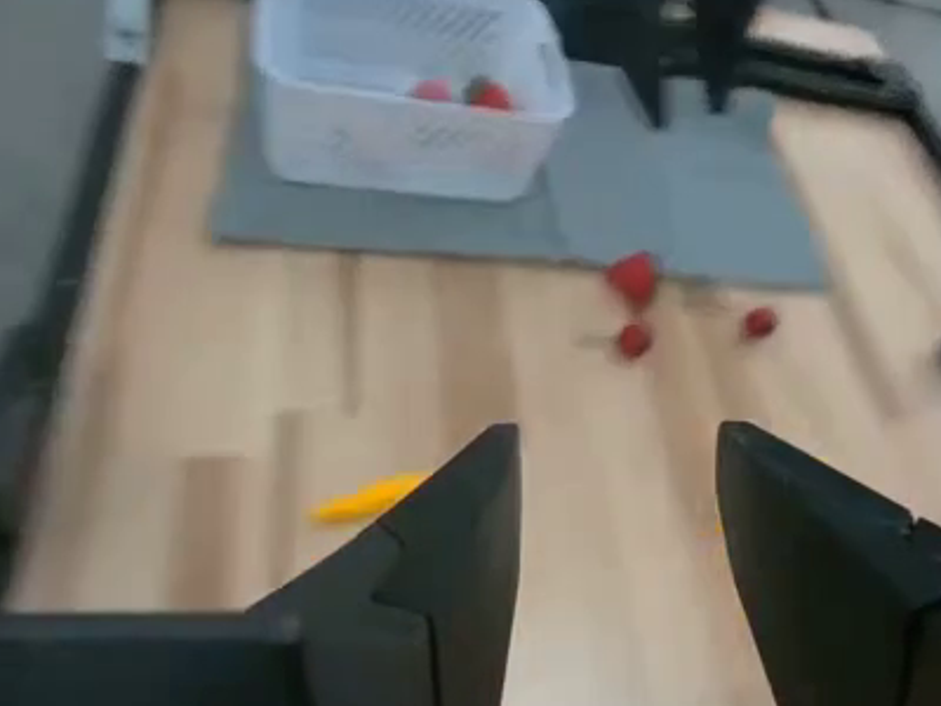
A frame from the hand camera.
How far ahead of the fingertips is the small red fruit at x=631, y=271, measured along the gripper's pointing direction? A rough figure will do.
395 millimeters
Give the lateral move that would center the gripper on the small red fruit at x=631, y=271. A rough figure will do.
44 millimeters right
